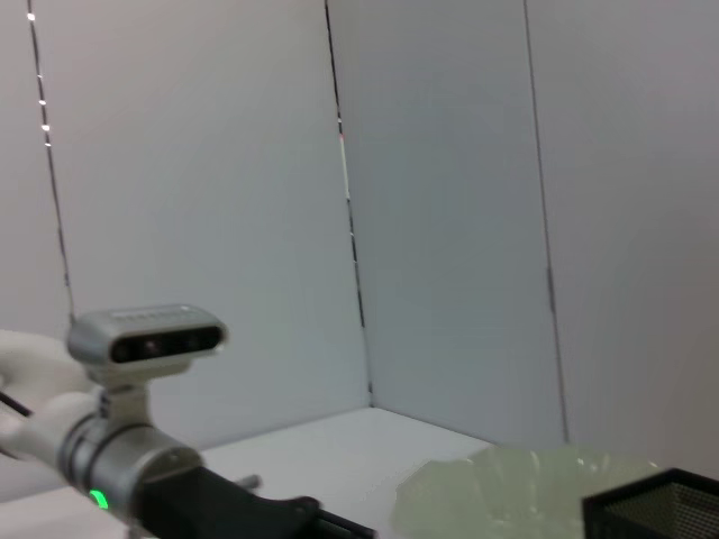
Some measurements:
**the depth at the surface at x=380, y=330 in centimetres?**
102.7

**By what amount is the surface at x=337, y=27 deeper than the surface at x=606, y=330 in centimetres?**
34.9

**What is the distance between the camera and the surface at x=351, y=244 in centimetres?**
105.6

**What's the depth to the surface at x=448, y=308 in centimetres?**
86.8

